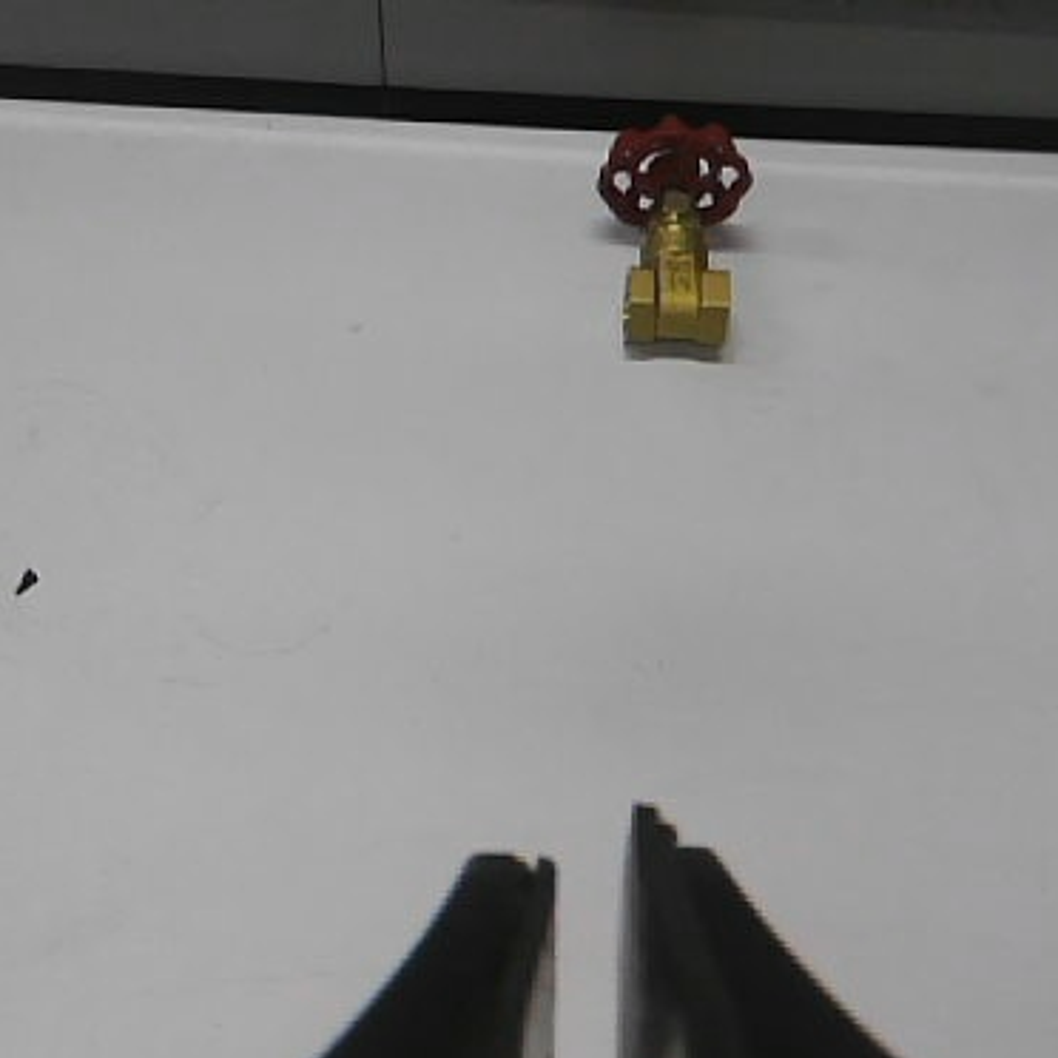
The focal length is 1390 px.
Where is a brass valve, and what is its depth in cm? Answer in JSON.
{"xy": [672, 177], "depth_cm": 47.9}
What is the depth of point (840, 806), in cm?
36.8
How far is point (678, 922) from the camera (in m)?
0.104
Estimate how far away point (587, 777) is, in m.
0.368
